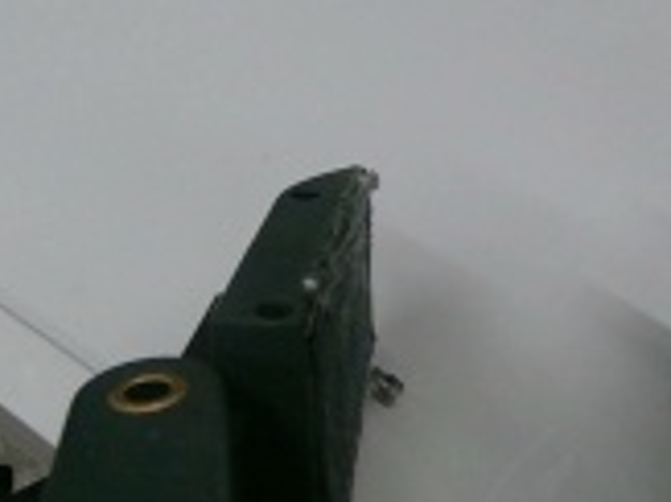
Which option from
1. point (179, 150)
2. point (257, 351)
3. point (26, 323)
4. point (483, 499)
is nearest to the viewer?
point (257, 351)

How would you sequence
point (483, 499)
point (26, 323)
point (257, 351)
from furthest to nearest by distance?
point (26, 323), point (483, 499), point (257, 351)

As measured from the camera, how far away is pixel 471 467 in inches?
4.07

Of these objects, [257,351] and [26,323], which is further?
[26,323]

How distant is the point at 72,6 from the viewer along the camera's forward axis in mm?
177

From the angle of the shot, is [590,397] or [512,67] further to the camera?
[512,67]

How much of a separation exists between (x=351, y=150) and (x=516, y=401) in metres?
0.052

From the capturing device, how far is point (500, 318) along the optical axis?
0.117 meters

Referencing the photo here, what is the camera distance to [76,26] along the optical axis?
0.565ft

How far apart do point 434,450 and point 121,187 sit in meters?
0.066

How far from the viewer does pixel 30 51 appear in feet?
0.551

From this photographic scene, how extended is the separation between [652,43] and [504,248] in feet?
0.187

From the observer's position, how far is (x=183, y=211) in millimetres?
137

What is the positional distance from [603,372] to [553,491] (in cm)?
1.8

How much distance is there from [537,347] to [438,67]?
61mm

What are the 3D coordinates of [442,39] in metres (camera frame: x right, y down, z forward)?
(0.020, -0.038, 0.160)

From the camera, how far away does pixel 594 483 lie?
0.100m

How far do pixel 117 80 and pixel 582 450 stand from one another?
102 millimetres

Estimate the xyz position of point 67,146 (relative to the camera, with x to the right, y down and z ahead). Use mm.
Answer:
(-42, -17, 149)

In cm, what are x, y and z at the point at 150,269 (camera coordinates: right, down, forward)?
(-2.5, 0.2, 13.0)

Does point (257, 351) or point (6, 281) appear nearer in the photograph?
point (257, 351)

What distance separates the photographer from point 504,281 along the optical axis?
0.121m

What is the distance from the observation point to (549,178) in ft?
0.438
